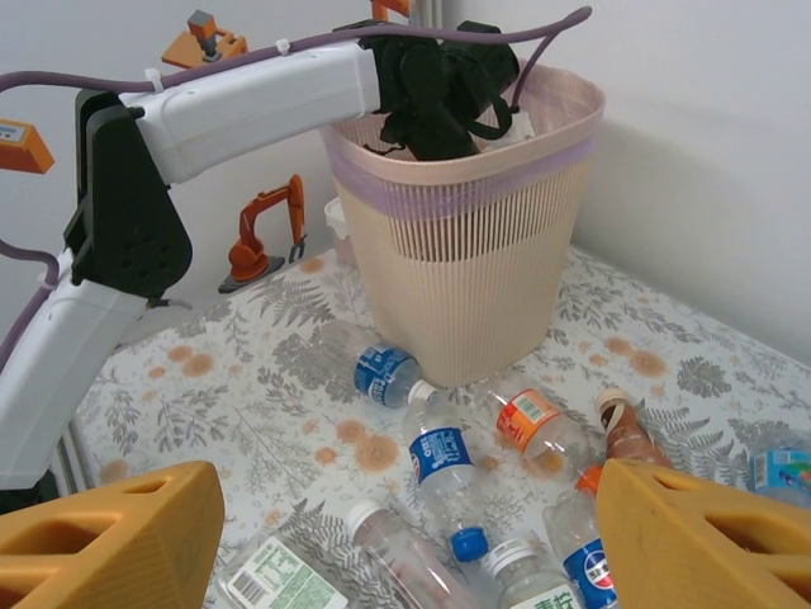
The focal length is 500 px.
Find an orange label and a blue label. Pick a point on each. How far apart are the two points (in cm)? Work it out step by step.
Orange label: pixel (527, 411), depth ≈ 49.3 cm
Blue label: pixel (440, 449), depth ≈ 47.3 cm
Offset in the image plane ≈ 9.3 cm
Depth offset = 49.3 - 47.3 = 2.0 cm
Straight-line distance = sqrt(offset in the image plane^2 + depth offset^2) = sqrt(9.3^2 + 2.0^2) = 9.5 cm
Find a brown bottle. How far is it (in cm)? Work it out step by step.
Location: (626, 438)
Opposite edges: (607, 448), (641, 426)
Size in the image = sqrt((641 - 607)^2 + (448 - 426)^2) = 40 px
Actual size ≈ 3.9 cm
Distance from the camera = focal length * actual size / size in the image = 500 * 3.9 / 40 = 48.8 cm
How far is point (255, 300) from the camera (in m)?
0.754
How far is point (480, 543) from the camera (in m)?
0.426
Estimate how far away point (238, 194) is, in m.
0.774
